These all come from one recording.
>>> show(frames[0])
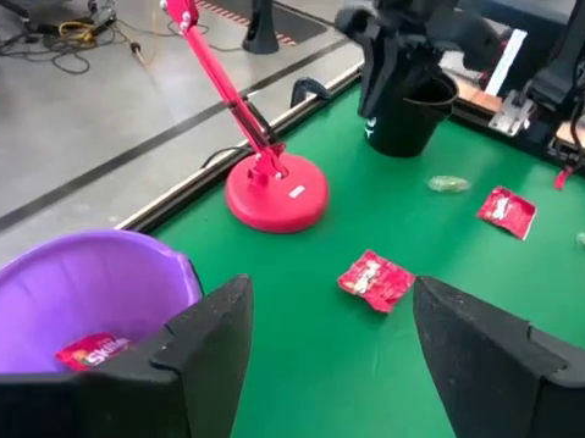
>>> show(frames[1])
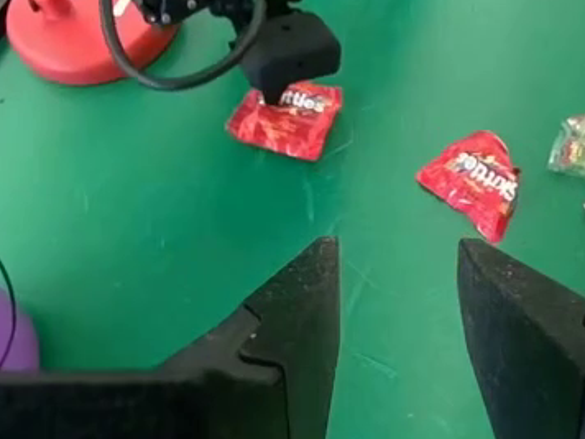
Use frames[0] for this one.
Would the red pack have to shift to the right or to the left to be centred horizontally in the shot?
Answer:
right
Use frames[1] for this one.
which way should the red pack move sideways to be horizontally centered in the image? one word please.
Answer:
left
